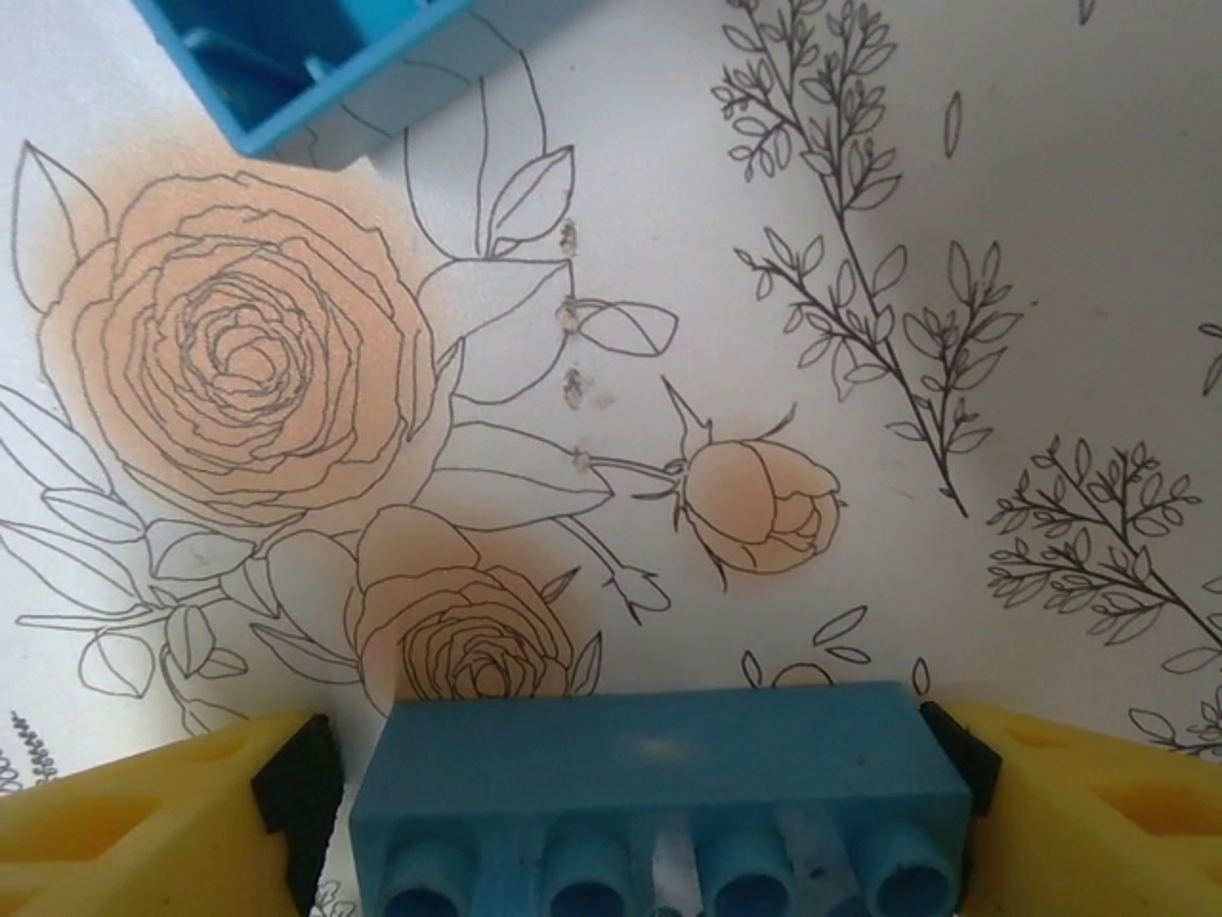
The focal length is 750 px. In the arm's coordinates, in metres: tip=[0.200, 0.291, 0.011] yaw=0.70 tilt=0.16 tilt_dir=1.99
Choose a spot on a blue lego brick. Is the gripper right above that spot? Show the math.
Blue lego brick: pixel (650, 767)
Where the gripper would land: (626, 742)
Offset right in the picture: about 0.002 m
Offset up in the picture: about 0.007 m (measured parallel to the ground, though from here the point appears below the landing spot)
Picture right, in the arm's axes = (cos(yaw), sin(yaw)) = (cos(0.70), sin(0.70)) = (0.765, 0.644)
Picture up, in the arm's axes = (-sin(yaw), cos(yaw)) = (-0.644, 0.765)
Move = offset right * picture right + offset up * picture up = 0.002 * (0.765, 0.644) + 0.007 * (-0.644, 0.765) = (-0.003, 0.007) m
Goal = tip + move = (0.200, 0.291) + (-0.003, 0.007) = (0.197, 0.298) m
Distance to move = sqrt((-0.003)^2 + 0.007^2) = 0.008 m
Lined up (within 0.02 m)? 0.008 < 0.02, so yes
